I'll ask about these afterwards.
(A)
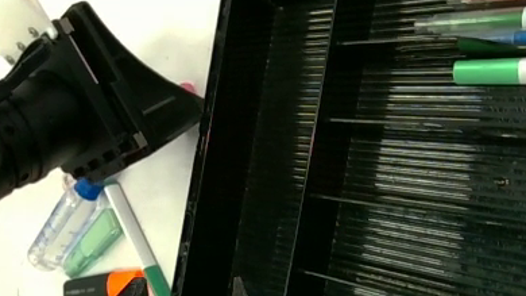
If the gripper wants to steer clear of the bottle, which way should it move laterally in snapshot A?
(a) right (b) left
a
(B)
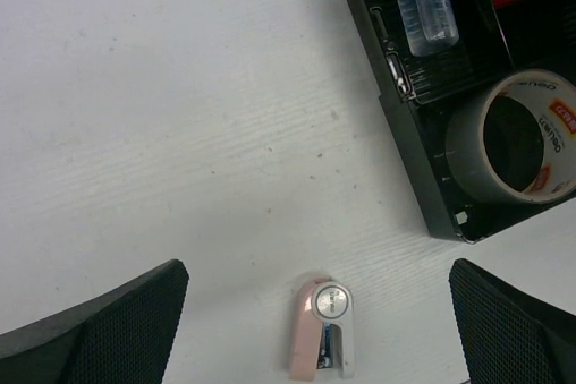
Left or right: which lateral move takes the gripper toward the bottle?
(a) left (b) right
b
